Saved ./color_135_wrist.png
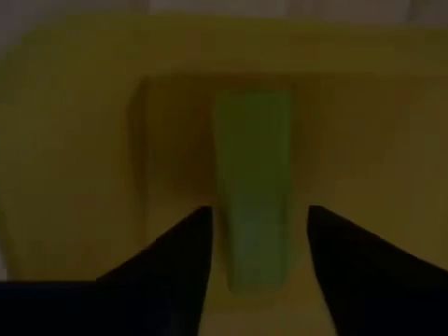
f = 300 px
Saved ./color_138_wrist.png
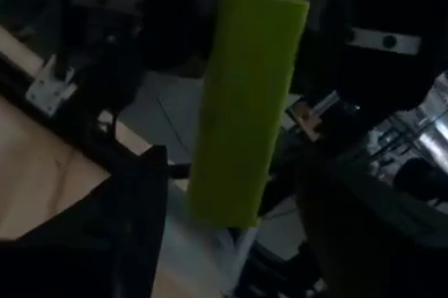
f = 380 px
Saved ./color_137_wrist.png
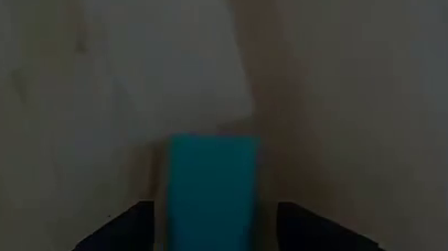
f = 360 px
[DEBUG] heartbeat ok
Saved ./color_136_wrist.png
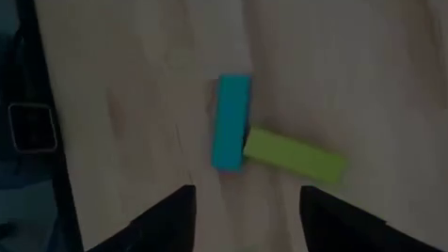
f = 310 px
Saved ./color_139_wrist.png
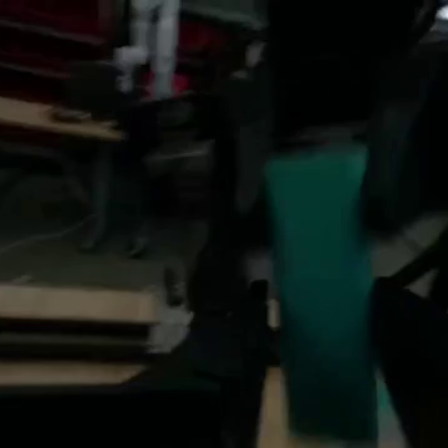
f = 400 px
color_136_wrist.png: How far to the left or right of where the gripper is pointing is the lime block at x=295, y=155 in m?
Right 0.048 m.
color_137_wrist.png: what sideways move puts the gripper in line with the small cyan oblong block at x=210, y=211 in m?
Left 0.003 m.
